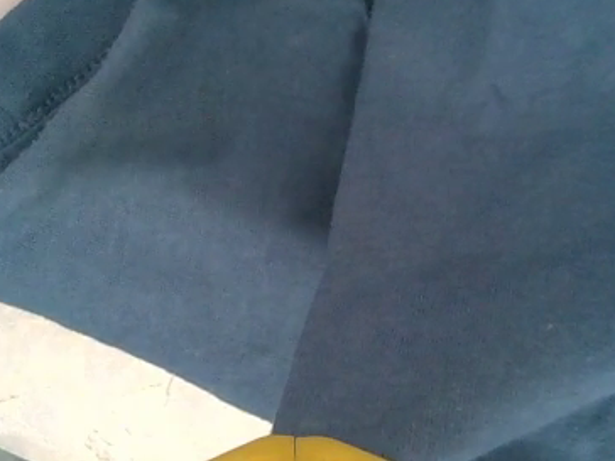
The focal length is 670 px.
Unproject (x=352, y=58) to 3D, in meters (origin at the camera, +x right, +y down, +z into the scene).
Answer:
(0.009, -0.035, 0.134)

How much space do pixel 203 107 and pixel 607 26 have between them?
8.1cm

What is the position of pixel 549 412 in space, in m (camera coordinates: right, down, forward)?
(0.051, 0.039, 0.141)

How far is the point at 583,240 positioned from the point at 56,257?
11.2cm

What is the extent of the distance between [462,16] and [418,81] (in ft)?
0.049

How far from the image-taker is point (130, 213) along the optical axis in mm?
142

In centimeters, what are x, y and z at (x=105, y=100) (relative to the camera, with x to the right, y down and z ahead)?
(-3.9, -2.5, 12.8)

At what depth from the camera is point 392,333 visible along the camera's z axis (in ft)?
0.460

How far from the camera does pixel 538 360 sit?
0.137 meters

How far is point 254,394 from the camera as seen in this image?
159mm

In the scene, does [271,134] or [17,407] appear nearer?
[271,134]

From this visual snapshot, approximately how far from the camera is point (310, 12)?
0.430ft

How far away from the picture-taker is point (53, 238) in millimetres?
142

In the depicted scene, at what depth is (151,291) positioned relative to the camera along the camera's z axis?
0.150 meters

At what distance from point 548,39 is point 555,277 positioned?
4.8 cm

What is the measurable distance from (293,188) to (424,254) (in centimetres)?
3.1

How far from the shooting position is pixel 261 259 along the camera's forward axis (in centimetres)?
14.8

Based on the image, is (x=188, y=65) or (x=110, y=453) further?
(x=110, y=453)

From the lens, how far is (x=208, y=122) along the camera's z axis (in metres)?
0.138

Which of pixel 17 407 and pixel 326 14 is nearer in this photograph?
pixel 326 14
